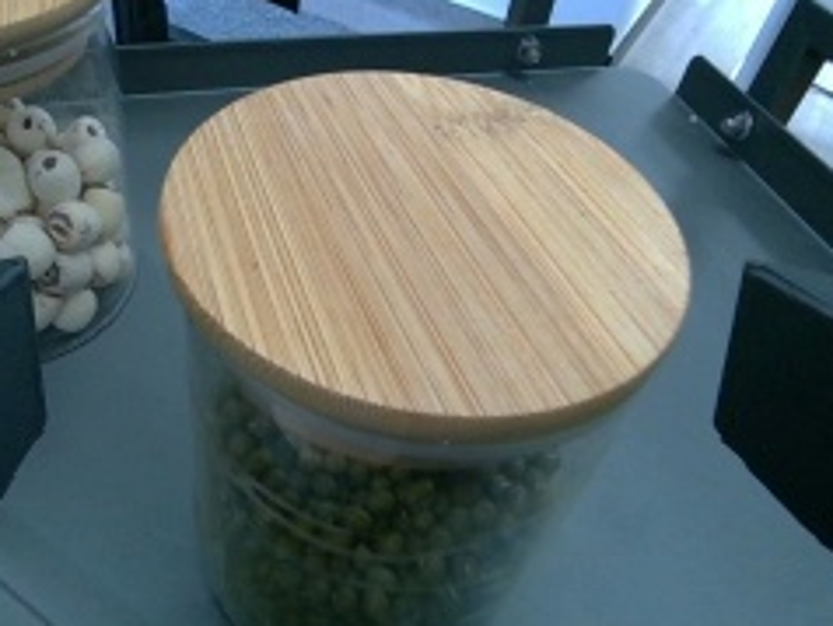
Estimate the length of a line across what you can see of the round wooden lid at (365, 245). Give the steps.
Physical size ≈ 6.3 cm
Opposite edges: (161, 205), (682, 309)
Size in pixels = √((682 - 161)² + (309 - 205)²) = 531 px
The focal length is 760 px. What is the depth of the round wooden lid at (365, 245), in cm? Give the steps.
Distance from the camera = focal length × physical size / size in pixels = 760 × 6.3 / 531 = 9.0 cm
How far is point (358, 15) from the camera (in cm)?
175.7
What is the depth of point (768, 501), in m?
0.17
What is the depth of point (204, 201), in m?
0.10
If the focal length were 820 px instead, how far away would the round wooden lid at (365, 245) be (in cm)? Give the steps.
Distance from the camera = focal length × physical size / size in pixels = 820 × 6.3 / 531 = 9.7 cm
